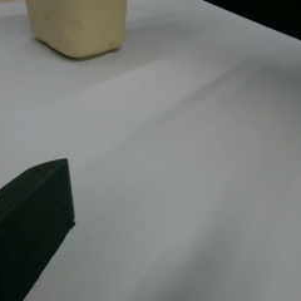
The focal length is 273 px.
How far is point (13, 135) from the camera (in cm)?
19.4
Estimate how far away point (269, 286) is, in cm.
15.4
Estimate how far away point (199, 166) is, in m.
0.214
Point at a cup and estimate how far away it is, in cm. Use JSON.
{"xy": [79, 24], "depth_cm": 25.9}
